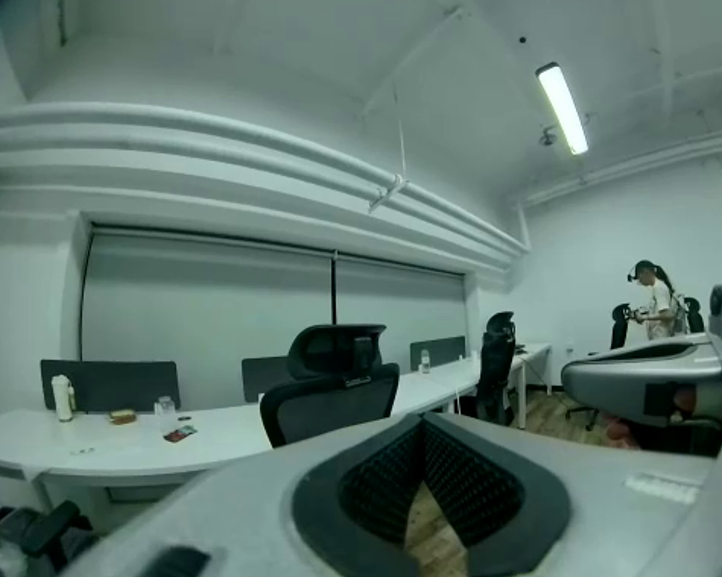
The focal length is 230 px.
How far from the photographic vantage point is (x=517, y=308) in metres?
2.789

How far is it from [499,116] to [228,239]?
2592 millimetres

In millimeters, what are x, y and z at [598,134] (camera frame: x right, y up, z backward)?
(2446, 1810, -1430)

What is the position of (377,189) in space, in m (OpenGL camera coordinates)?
(0.096, 0.672, -1.498)

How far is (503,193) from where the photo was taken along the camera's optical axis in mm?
2894

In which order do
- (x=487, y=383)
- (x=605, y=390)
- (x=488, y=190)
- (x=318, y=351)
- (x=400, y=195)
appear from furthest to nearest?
(x=488, y=190) > (x=400, y=195) > (x=487, y=383) > (x=318, y=351) > (x=605, y=390)

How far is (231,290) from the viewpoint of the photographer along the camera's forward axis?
1450 millimetres

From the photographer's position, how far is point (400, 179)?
1333 mm

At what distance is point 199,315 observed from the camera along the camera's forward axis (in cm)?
132.4

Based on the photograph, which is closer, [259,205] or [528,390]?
[259,205]

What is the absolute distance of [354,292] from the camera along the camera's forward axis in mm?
1894

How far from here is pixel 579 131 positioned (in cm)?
125.8

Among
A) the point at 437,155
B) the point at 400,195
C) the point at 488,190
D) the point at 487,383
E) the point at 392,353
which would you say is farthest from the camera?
the point at 488,190

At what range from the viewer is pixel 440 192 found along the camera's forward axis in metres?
2.243

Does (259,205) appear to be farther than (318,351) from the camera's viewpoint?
Yes

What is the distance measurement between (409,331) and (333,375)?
1563 mm

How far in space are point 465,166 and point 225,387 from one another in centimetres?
323.2

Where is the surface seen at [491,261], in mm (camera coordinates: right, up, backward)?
(1696, 378, -2694)

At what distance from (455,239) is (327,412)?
7.003 ft

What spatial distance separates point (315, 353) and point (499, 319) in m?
1.249

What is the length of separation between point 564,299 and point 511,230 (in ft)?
4.079

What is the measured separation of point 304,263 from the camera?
1.738 m

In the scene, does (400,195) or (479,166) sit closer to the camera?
(400,195)
